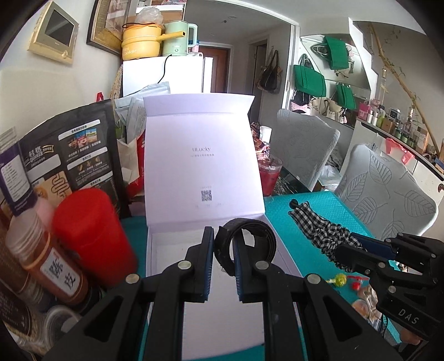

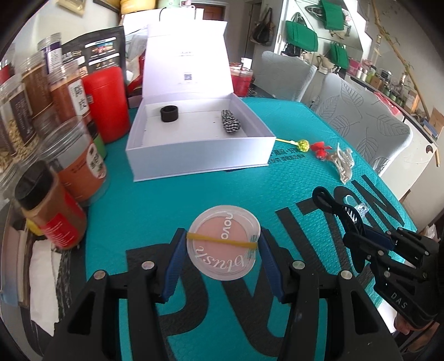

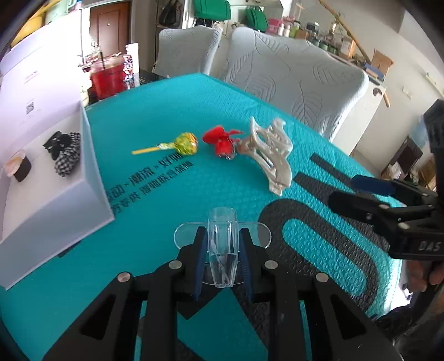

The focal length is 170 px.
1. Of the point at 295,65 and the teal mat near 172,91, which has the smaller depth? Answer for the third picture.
teal mat near 172,91
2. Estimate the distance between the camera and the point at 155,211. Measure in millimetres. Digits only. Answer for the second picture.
208
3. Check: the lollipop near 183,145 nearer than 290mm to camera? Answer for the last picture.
yes
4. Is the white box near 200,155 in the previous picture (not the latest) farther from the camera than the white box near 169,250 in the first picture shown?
no
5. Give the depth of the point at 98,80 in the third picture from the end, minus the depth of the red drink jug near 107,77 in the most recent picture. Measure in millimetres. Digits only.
234
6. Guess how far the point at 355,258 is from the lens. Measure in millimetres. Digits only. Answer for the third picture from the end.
98
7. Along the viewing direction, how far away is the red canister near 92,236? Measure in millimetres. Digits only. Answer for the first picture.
157
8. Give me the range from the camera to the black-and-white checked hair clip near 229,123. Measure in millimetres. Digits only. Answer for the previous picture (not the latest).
314
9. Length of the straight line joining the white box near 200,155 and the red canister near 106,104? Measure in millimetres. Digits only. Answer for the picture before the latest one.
215
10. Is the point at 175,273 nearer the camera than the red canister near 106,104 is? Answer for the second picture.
yes
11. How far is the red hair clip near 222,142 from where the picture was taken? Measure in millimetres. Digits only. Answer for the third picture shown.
194
